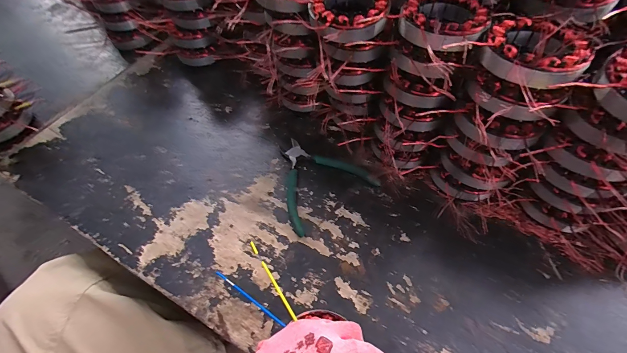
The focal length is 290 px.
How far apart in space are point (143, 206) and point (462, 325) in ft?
1.355

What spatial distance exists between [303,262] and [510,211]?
27.2cm

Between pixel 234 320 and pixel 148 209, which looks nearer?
pixel 234 320

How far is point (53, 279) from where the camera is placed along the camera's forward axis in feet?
1.136

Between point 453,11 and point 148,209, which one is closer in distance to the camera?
point 453,11

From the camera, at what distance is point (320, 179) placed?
1.345 feet

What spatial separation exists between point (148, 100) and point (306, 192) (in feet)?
1.101

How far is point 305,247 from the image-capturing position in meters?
0.356

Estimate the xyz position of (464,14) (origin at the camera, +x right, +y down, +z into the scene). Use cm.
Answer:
(16.5, -17.7, 31.6)

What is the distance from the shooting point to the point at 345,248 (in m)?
0.354

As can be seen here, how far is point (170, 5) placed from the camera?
0.446 metres

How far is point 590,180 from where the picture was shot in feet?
0.928

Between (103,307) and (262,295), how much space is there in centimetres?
19.6

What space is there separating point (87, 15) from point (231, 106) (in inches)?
18.21

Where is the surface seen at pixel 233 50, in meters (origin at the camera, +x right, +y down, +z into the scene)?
(-0.132, -0.209, 0.479)

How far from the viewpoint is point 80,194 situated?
1.325 feet

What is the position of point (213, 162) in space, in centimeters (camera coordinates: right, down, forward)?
(-14.7, -2.1, 42.7)

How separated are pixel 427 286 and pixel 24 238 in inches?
53.12

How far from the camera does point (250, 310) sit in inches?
12.39

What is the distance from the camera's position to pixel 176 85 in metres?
0.509

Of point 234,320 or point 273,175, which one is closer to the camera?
point 234,320
